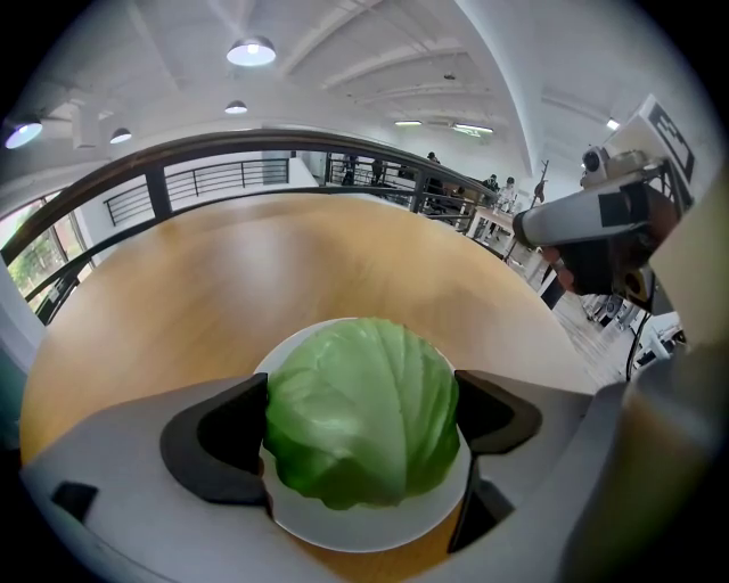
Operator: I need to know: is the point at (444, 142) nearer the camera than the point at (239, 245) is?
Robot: no
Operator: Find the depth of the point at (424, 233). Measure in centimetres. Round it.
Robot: 37 centimeters
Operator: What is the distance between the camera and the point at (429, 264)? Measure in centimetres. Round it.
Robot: 26 centimeters
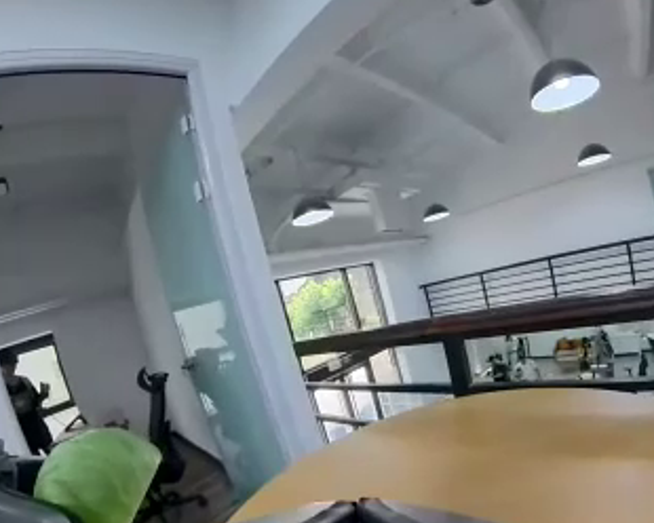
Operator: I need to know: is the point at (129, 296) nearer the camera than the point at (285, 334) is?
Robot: no
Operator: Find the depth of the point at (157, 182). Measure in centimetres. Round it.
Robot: 208 centimeters
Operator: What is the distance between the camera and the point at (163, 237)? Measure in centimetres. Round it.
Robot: 209 centimeters
